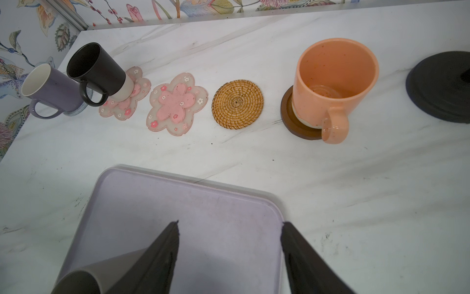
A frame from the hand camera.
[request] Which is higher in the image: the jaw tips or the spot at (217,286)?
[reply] the jaw tips
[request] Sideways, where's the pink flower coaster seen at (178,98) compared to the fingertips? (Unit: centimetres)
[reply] left by 12.1 cm
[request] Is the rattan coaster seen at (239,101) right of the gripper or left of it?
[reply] right
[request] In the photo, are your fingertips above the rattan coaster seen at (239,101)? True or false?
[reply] false
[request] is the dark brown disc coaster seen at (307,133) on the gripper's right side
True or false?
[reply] true
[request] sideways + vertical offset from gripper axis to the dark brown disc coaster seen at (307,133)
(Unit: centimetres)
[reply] right by 12.9 cm; down by 2.4 cm
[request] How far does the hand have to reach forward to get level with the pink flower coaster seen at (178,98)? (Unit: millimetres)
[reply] 319 mm
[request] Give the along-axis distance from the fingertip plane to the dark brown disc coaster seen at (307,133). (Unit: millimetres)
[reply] 191 mm
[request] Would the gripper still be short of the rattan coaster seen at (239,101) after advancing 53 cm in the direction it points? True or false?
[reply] false
